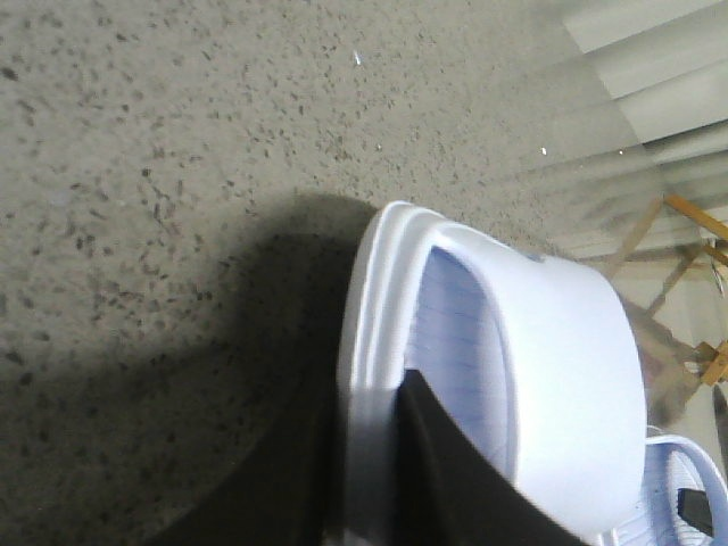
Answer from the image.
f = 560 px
Which sits closer to the camera, point 15,505 or point 346,190, in this frame? -> Point 15,505
Which is the more faraway one, point 609,24 or point 241,465? -> Point 609,24
I want to know how far point 422,126 is from the camera. No need to be exact. Don't use digits. -> Twenty-five centimetres
am i right that point 337,287 is further from camera than point 568,350
Yes or no? -> Yes
From point 337,287, how far is point 609,24? No need to be exact. Don't use digits. -> Forty-eight centimetres
Could you tell me how far apart point 15,505 and point 422,126 really are? No need to be exact. Don't use digits. -> Twenty centimetres
